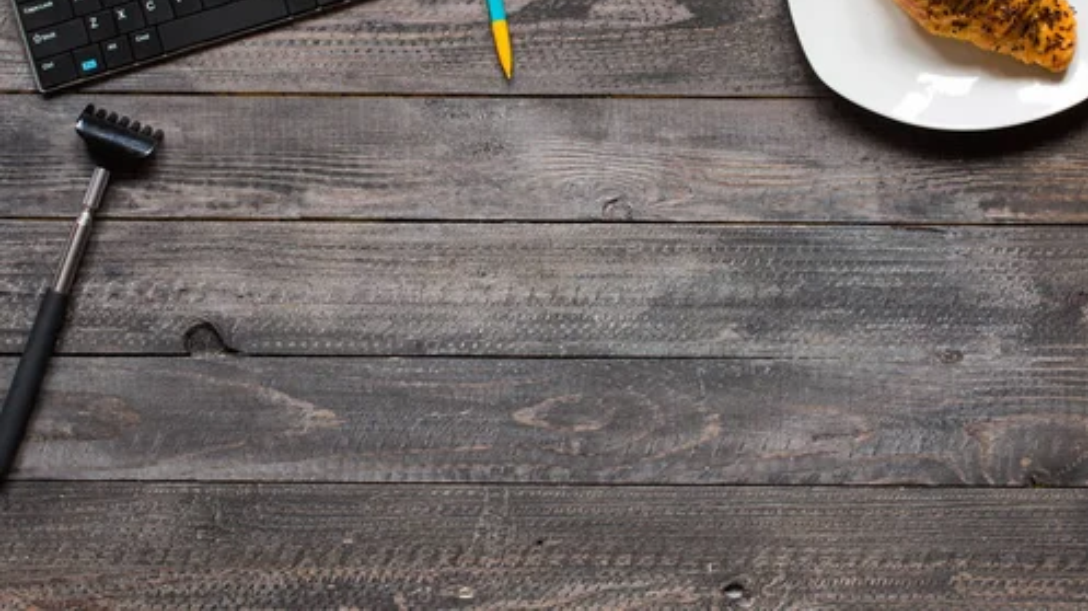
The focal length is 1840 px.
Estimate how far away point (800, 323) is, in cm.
103.5
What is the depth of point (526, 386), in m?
1.033
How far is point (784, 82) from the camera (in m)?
1.036
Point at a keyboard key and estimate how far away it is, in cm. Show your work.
Location: (222, 20)
Edge pixels: (160, 40), (285, 3)
Apparent size = √((285 - 160)² + (40 - 3)²) = 130 px
Real size ≈ 7.2 cm
Distance from the camera = focal length · real size / apparent size = 1840 · 7.2 / 130 = 101.9 cm
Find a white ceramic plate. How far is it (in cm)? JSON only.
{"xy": [885, 31], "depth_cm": 101.9}
